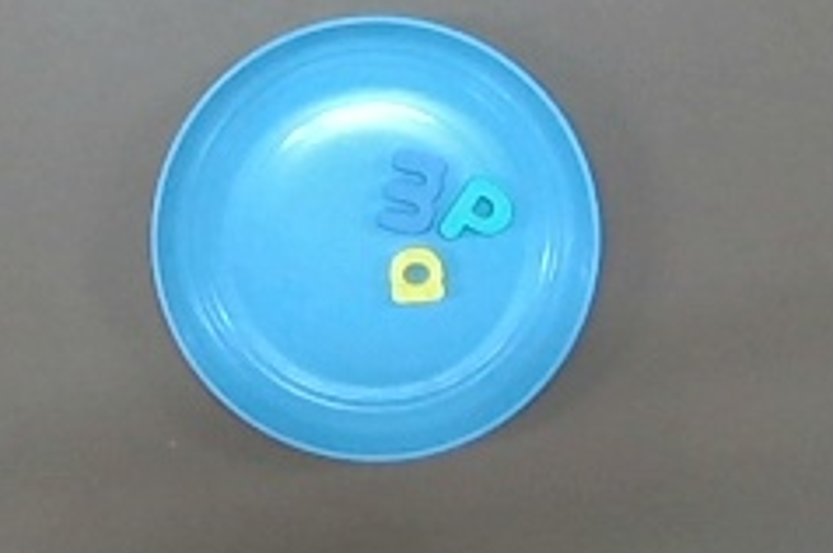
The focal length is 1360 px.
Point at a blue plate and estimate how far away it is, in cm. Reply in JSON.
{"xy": [376, 201], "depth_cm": 61.5}
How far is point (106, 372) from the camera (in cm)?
62.6
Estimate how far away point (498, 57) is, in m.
0.592
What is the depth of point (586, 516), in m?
0.632
